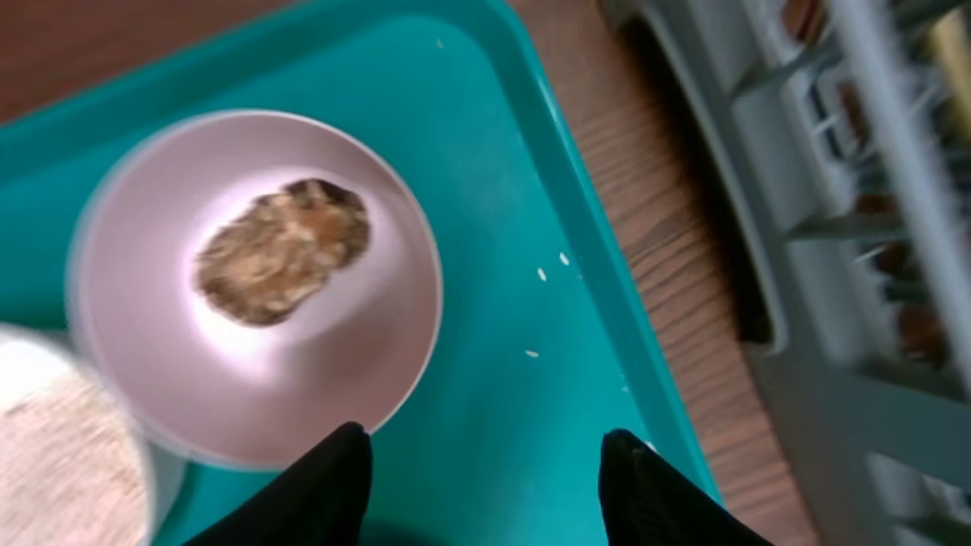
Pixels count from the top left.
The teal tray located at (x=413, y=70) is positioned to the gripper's left.
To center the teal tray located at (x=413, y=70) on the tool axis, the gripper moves 1.2 in left and 2.3 in up.
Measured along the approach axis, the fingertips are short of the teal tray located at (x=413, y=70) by 6.0 in.
